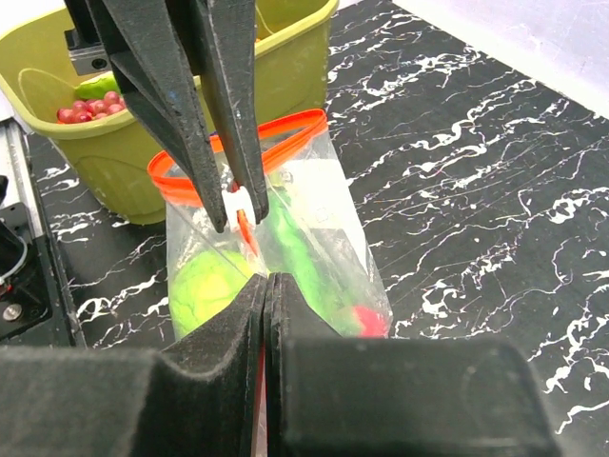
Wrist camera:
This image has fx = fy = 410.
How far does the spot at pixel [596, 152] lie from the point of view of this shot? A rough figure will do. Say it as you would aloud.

Fifty-three centimetres.

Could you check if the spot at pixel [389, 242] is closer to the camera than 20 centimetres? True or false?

False.

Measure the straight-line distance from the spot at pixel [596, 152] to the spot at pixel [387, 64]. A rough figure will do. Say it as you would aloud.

Thirty-three centimetres.

